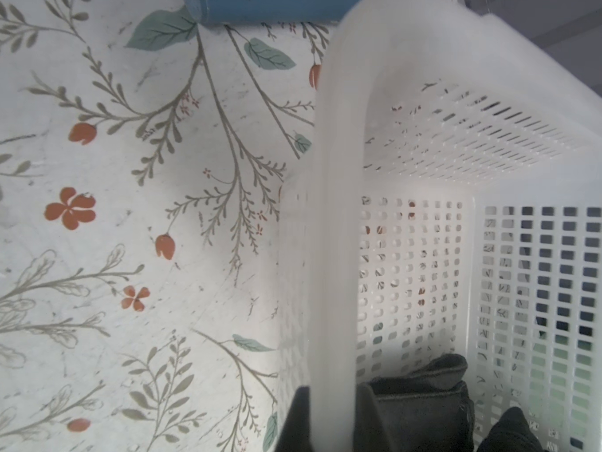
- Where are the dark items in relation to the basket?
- Inside the basket
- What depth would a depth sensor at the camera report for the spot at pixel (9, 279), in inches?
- It's about 5.2 inches away.
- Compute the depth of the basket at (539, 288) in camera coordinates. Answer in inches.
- Roughly 8.6 inches.
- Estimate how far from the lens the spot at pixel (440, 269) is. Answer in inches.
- Close to 9.3 inches.
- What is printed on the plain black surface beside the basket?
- The surface beside the basket isn't plain black; it is white with a floral pattern.
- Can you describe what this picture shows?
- A close-up view from above shows a white plastic basket with many holes holding some dark items, on a white surface printed with leaves and orange-red flowers, with part of a blue object at the top edge.
